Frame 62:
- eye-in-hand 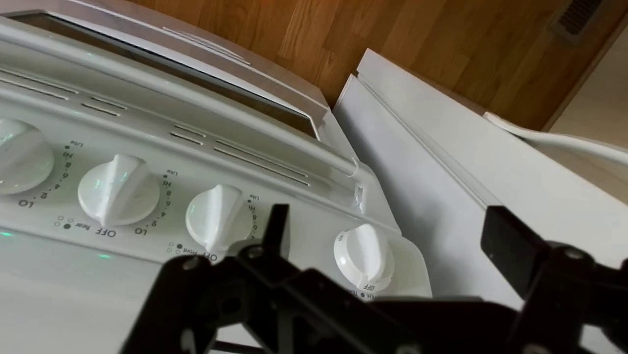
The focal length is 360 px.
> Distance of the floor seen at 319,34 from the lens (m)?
1.080
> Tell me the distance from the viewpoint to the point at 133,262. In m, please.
0.242
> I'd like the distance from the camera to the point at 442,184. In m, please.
0.531
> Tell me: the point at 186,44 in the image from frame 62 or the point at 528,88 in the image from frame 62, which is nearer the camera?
point at 186,44 in the image from frame 62
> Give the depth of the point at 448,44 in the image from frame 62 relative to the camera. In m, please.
1.145
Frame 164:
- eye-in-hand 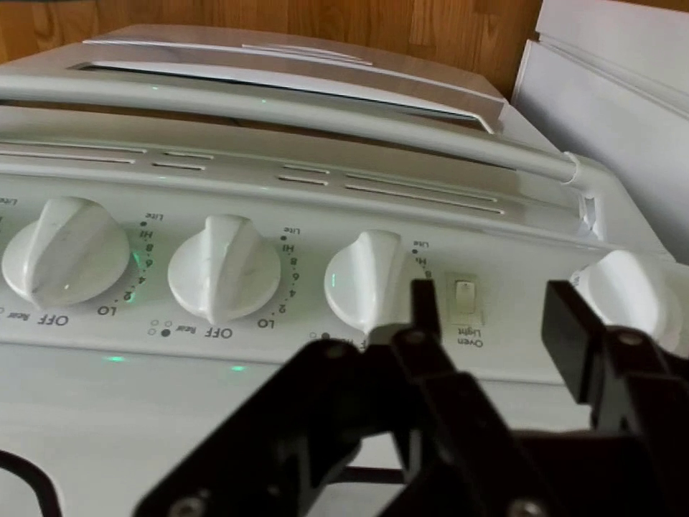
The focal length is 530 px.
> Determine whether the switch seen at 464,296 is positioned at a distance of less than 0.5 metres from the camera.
yep
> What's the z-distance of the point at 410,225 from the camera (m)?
0.300
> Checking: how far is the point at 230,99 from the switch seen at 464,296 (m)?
0.175
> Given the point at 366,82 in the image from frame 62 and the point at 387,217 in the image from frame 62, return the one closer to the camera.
point at 387,217 in the image from frame 62
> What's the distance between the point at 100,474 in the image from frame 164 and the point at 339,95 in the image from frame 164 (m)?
0.498
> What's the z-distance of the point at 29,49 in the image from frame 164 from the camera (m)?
1.082
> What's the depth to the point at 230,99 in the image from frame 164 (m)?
0.312
